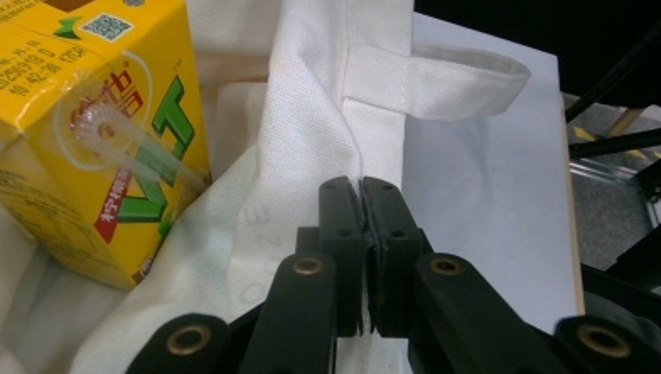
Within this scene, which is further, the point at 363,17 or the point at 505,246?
the point at 505,246

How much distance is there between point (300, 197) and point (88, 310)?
4.41 inches

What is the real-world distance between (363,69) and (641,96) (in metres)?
1.483

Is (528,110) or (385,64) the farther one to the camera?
(528,110)

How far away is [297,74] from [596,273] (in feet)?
1.499

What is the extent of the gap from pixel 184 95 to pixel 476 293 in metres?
0.111

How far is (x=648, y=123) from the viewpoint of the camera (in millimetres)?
1412

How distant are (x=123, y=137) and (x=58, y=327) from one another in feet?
0.322

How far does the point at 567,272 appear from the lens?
0.213 metres

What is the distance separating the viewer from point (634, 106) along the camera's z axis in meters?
1.277

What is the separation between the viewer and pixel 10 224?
0.128 m

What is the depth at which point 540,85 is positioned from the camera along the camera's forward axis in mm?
307

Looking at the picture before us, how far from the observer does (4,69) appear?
0.077 m

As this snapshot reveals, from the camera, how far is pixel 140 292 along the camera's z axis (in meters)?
0.130

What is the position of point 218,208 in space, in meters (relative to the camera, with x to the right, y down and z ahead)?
(-0.050, 0.009, 0.160)

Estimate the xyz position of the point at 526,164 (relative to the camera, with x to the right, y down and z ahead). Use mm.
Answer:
(134, -16, 253)

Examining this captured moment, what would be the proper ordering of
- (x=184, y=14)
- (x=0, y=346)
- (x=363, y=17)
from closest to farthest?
(x=184, y=14) < (x=0, y=346) < (x=363, y=17)

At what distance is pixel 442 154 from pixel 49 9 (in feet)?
0.696

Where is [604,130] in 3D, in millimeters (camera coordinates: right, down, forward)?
(1032, -213, 1398)

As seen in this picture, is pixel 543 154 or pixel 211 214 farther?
pixel 543 154

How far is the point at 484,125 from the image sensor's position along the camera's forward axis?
0.266 m

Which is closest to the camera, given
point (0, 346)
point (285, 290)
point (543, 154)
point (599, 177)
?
point (285, 290)

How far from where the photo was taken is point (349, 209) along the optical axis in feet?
0.292
